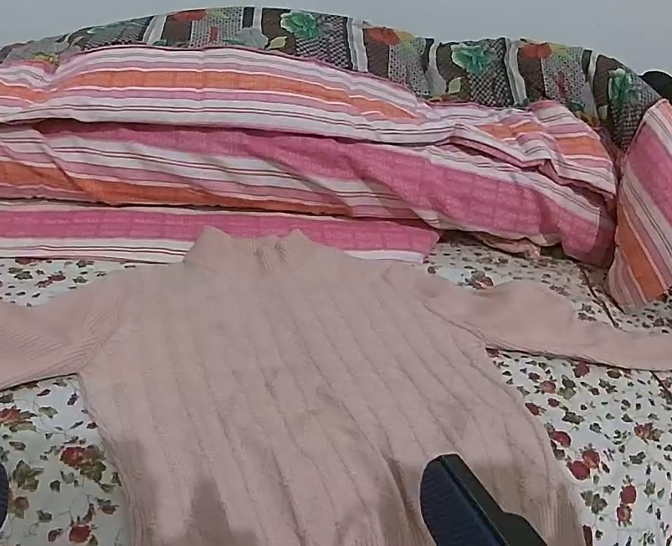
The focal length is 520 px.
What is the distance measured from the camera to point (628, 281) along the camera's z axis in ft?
2.228

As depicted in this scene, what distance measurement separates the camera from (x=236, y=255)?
58.5cm

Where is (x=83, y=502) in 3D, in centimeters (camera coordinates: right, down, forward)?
(-15.8, 15.0, 27.9)

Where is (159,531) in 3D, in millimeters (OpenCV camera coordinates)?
(-105, 162, 279)

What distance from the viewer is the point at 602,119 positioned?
0.755 m

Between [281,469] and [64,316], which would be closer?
[281,469]

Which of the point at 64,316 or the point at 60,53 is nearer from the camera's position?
the point at 64,316

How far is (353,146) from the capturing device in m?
0.651

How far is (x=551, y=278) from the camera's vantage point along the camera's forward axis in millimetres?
730

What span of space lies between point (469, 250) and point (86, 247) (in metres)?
0.527

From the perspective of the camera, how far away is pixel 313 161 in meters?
0.645

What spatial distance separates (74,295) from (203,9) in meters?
0.513

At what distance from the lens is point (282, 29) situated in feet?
2.355

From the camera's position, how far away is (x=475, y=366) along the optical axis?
1.586 ft

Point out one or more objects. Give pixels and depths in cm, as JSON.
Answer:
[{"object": "dark floral blanket", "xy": [390, 46], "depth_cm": 77.3}, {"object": "pink ribbed sweater", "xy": [290, 427], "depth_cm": 36.9}, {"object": "pink-and-orange striped quilt", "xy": [138, 150], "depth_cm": 59.4}]

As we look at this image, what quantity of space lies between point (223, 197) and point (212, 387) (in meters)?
0.316

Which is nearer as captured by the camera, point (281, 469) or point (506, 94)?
point (281, 469)

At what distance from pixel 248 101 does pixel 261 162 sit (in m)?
0.080
